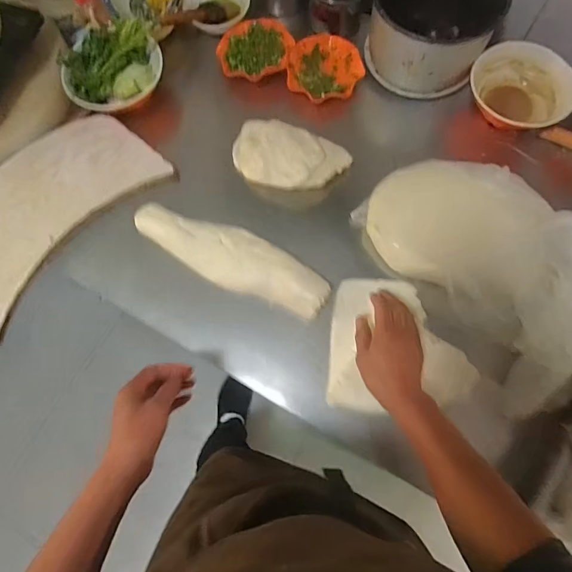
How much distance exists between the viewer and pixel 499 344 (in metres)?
0.623

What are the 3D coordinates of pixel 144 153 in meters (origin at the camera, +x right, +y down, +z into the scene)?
(-0.263, -0.247, 0.739)

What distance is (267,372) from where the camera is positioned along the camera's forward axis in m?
0.666

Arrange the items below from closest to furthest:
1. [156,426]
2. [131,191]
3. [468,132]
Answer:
[156,426]
[131,191]
[468,132]

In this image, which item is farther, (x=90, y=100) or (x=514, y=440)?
(x=90, y=100)

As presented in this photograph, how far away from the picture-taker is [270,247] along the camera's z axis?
0.676 m

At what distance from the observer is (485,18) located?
686 mm

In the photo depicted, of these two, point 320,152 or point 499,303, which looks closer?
point 499,303

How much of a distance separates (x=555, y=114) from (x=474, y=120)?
0.439 ft

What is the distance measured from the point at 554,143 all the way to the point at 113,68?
0.843 meters

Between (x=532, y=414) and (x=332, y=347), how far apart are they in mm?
305

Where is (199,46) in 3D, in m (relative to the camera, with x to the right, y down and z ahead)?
(-0.196, -0.539, 0.896)

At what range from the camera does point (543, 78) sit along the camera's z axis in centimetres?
73.8

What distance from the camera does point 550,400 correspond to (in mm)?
565

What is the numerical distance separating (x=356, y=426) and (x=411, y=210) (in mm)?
370

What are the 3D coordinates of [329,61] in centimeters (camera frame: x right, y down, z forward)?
(8.7, -45.3, 80.3)

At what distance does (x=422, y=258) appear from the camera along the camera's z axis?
0.680 m

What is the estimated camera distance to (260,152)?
710 millimetres

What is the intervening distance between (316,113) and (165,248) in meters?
0.412

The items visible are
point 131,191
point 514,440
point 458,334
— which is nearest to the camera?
point 514,440

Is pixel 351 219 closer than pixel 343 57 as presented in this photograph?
Yes

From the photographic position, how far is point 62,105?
32.49 inches

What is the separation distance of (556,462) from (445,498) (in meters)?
0.245
